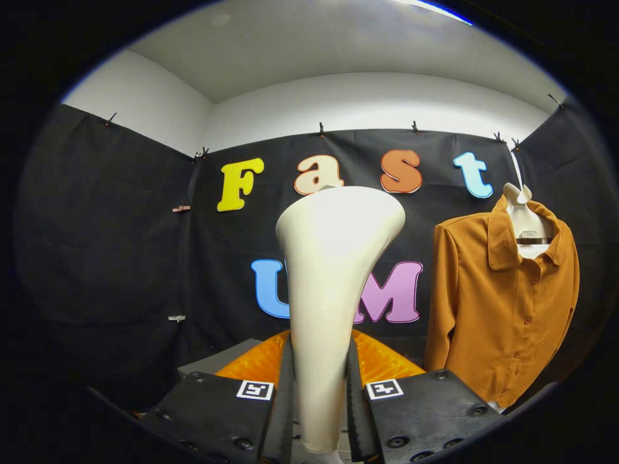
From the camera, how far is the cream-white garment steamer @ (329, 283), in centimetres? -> Approx. 11.4 cm
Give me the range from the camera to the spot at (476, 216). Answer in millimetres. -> Approx. 316 mm
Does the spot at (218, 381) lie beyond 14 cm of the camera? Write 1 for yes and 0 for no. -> 0
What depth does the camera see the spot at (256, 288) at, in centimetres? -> Approx. 93.9 cm
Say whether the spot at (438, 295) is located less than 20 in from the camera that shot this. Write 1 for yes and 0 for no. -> 1
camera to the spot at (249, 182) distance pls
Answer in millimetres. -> Approx. 1056 mm
